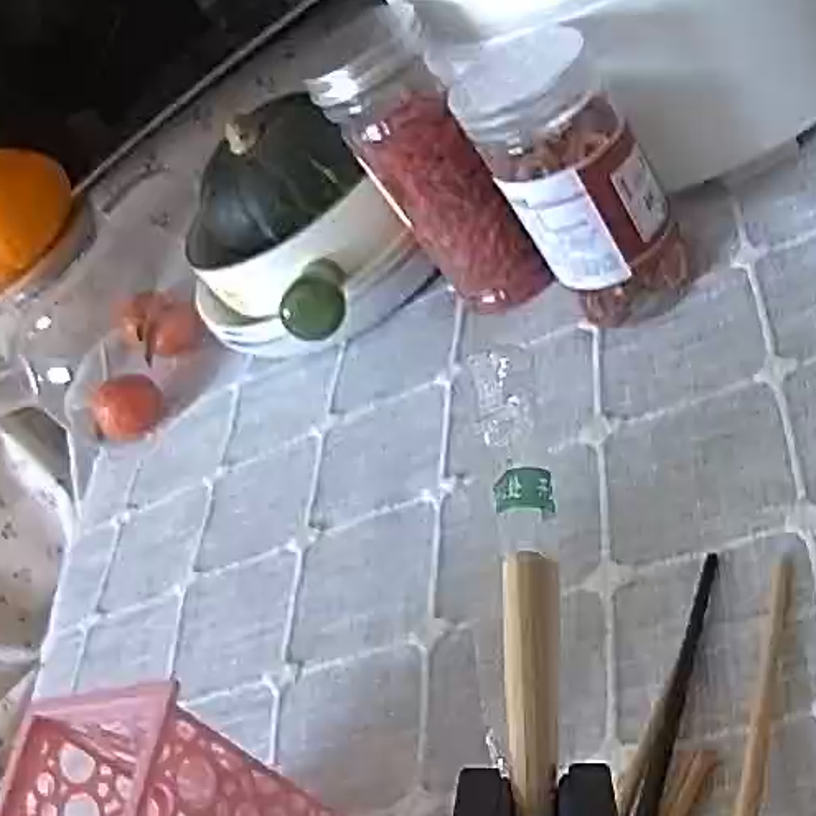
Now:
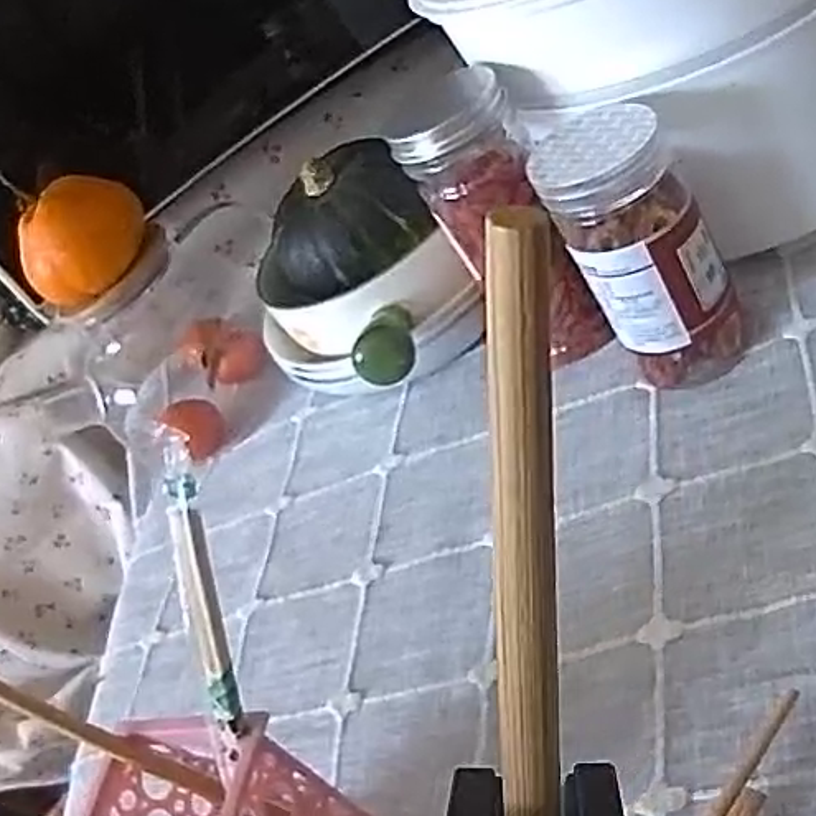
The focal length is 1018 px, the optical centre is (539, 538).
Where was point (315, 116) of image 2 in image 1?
[247, 80]
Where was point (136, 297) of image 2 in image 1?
[65, 270]
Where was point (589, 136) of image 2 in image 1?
[513, 61]
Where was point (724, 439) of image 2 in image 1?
[672, 373]
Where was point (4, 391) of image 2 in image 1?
out of view
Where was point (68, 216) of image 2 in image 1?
out of view
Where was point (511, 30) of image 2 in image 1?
out of view
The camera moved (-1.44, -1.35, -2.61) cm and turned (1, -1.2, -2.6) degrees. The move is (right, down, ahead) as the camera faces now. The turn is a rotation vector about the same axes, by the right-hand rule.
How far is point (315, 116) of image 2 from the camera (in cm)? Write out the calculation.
Same point in image 1: (247, 80)
Lens distortion: too large to triangulate
Depth ~ 64.1 cm
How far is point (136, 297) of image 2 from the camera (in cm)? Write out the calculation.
Same point in image 1: (65, 270)
Lens distortion: too large to triangulate
Depth ~ 55.1 cm
